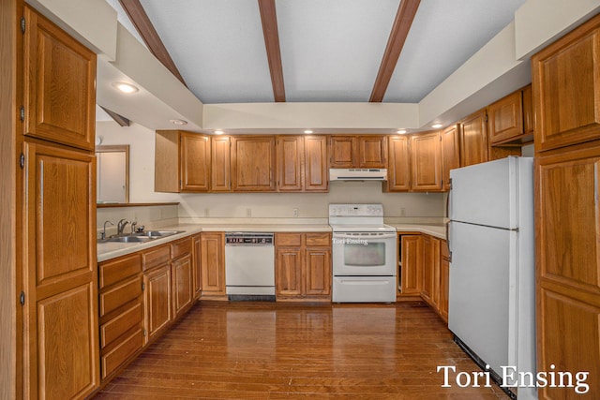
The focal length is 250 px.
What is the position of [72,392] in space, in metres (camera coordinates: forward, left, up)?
(1.42, 1.31, -1.11)

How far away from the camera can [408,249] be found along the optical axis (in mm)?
3152

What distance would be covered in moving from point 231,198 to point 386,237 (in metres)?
2.37

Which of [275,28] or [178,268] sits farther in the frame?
[178,268]

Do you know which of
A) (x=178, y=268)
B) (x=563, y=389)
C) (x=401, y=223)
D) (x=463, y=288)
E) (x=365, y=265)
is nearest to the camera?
(x=563, y=389)

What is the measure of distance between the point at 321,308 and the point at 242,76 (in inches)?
117

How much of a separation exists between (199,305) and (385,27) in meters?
3.74

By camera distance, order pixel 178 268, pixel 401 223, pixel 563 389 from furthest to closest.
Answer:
pixel 401 223 > pixel 178 268 > pixel 563 389

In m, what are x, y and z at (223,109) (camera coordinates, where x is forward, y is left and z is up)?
(3.28, 1.02, 1.21)

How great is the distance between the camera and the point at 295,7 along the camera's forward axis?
2154 millimetres

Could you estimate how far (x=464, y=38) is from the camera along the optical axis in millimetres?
2322

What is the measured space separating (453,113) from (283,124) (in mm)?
1994

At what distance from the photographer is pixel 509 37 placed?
5.89 feet

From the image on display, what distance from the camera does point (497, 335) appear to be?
175 cm

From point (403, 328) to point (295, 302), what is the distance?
131cm

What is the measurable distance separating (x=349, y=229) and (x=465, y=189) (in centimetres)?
143

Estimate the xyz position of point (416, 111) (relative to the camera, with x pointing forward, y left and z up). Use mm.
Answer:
(3268, -1547, 1168)

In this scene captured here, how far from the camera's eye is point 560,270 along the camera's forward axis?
1412 mm

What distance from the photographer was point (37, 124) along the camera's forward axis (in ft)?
4.05

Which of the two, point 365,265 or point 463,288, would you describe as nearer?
point 463,288

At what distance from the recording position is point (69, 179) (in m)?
1.41

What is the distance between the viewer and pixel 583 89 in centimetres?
130
